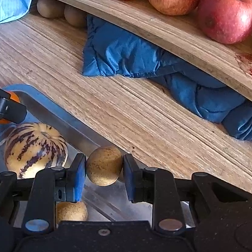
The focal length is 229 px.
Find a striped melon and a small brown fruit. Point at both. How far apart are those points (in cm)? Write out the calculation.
Striped melon: pixel (36, 149), depth ≈ 15.4 cm
Small brown fruit: pixel (104, 165), depth ≈ 13.2 cm
Gap across the image ≈ 4.8 cm
Depth gap = 15.4 − 13.2 = 2.2 cm
Total distance = √(gap across the image² + depth gap²) = √(4.8² + 2.2²) = 5.3 cm
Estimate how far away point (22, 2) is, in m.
0.362
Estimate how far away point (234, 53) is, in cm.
20.7
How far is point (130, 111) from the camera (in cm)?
24.4
